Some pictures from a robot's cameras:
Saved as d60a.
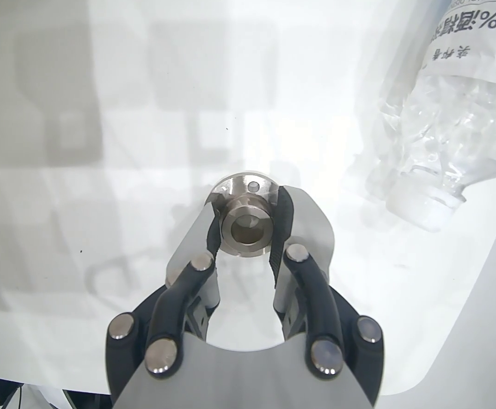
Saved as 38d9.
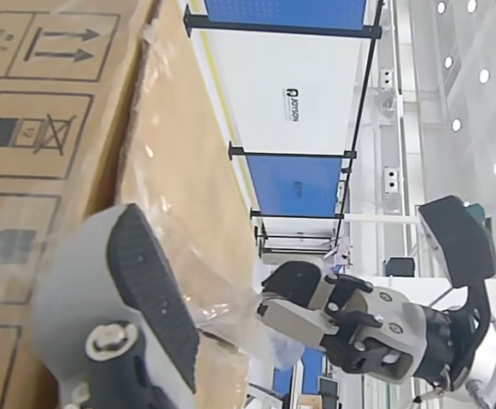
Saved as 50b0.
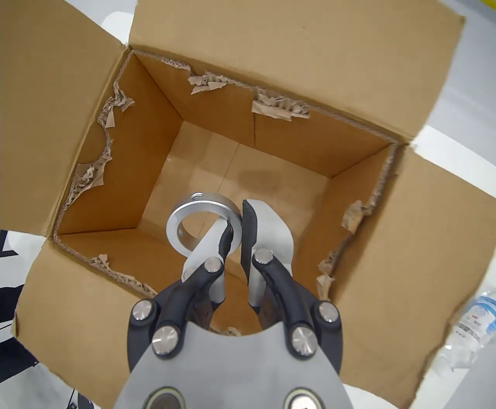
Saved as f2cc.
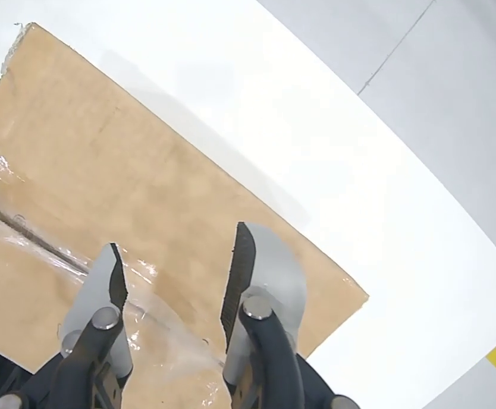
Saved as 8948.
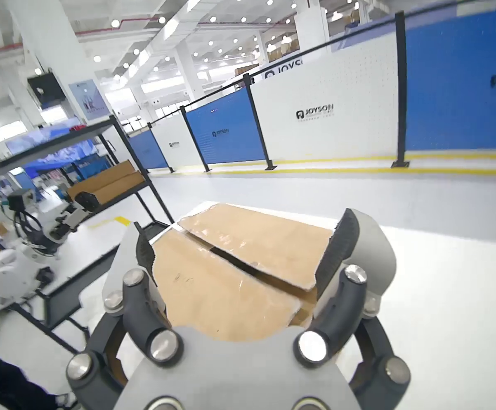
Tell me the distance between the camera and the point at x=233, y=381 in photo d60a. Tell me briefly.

Somewhere near 2.3 in.

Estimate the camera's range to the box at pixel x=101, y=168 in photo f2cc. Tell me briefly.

Depth: 7.2 in.

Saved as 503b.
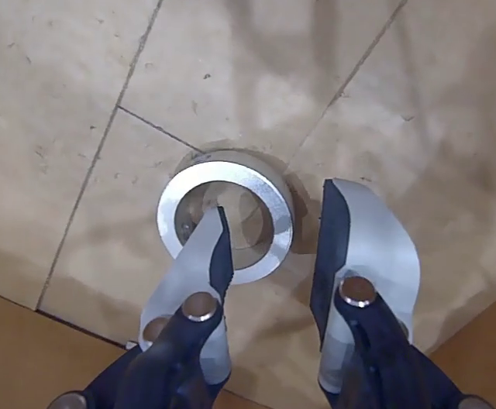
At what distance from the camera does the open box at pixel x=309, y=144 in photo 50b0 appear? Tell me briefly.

Around 9.3 in.

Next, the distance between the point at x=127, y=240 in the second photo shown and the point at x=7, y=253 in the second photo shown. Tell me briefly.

The distance is about 2.2 in.

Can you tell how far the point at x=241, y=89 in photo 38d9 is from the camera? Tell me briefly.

Roughly 121.2 in from the viewpoint.

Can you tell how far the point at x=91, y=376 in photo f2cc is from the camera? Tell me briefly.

Maybe 2.4 in.

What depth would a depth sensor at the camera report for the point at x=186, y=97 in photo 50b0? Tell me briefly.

Looks like 9.9 in.

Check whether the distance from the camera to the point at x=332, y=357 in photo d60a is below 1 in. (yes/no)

no

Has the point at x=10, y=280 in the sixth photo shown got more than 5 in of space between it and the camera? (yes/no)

yes

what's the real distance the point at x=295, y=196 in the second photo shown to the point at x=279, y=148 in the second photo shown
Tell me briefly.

About 36.7 in.

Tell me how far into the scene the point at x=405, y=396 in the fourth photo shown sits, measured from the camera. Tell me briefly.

18.8 in from the camera.

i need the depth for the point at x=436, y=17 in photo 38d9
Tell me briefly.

I'd estimate 352.3 in.

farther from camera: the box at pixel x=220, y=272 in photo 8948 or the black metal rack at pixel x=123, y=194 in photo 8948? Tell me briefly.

The black metal rack is the farther one.

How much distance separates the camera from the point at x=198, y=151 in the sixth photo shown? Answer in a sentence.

The point at x=198, y=151 in the sixth photo shown sits about 5.6 in away.

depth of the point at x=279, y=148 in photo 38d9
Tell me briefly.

146.5 in from the camera.

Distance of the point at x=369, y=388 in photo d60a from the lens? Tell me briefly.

The depth is 2.4 in.

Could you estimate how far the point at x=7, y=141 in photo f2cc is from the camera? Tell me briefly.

I'd estimate 6.6 in.

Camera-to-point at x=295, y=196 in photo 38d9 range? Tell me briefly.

Looks like 178.0 in.

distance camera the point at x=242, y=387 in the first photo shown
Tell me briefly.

2.3 in or so.

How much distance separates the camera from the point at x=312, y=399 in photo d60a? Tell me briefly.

I'd say 2.2 in.

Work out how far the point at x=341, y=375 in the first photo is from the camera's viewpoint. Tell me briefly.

Maybe 2.3 in.

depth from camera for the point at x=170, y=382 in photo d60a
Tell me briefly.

Roughly 2.3 in.

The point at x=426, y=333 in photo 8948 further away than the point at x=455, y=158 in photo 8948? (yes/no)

no

